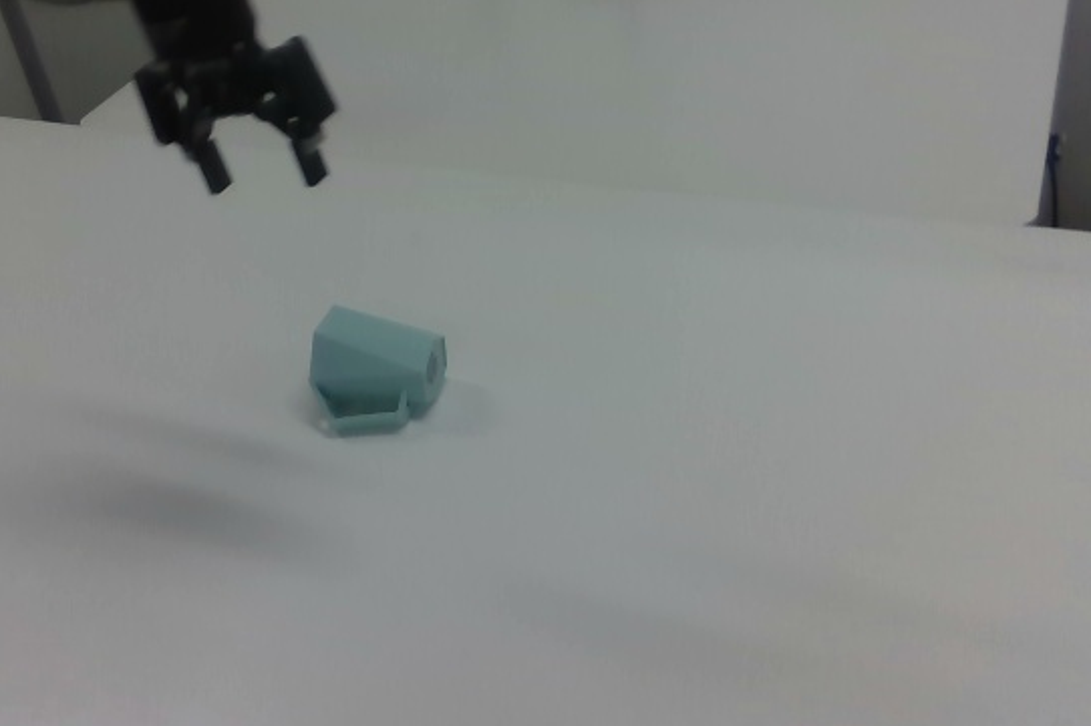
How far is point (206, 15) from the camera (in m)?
0.797
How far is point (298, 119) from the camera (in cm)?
83.0
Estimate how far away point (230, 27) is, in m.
0.807
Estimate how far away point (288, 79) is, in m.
0.808
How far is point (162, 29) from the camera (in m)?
0.802
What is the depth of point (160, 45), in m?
0.811
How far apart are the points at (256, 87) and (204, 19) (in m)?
0.060
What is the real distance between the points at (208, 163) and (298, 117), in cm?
10.9
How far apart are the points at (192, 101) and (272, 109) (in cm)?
6.6
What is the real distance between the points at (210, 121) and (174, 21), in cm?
11.1
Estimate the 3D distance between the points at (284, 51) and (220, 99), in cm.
7.3
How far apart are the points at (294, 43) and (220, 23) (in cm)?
5.0
